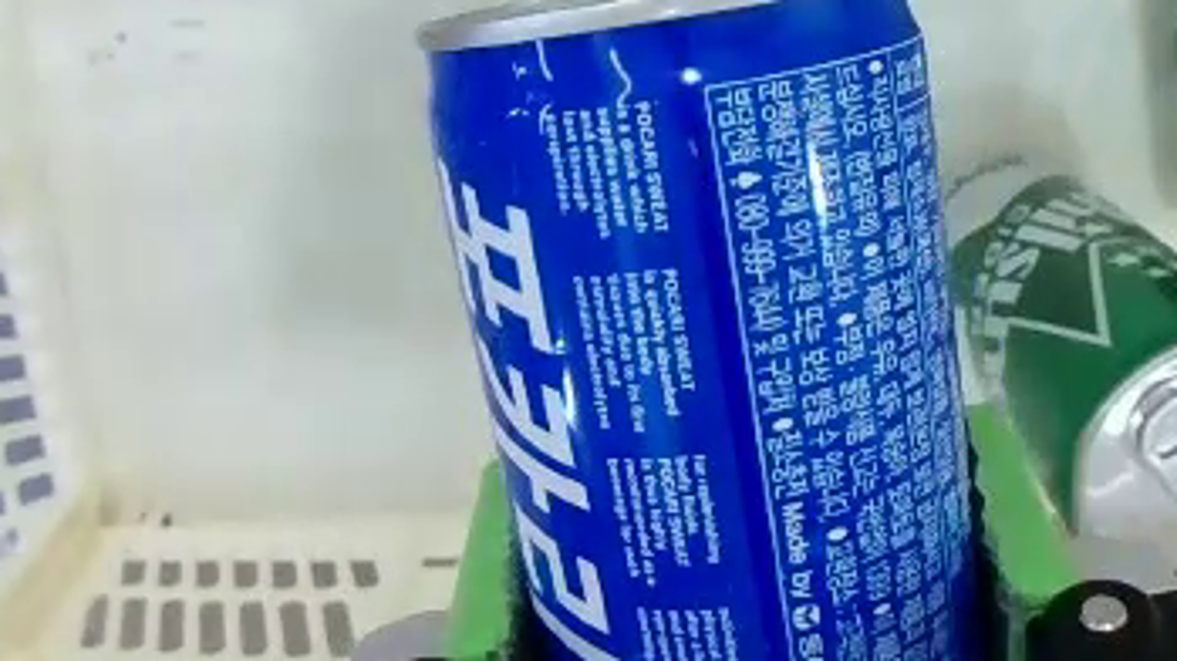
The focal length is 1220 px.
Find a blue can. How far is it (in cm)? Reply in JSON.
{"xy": [686, 160], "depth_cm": 10.0}
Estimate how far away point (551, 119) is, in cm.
10.2
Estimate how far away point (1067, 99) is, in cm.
31.2
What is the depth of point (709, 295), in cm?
10.2
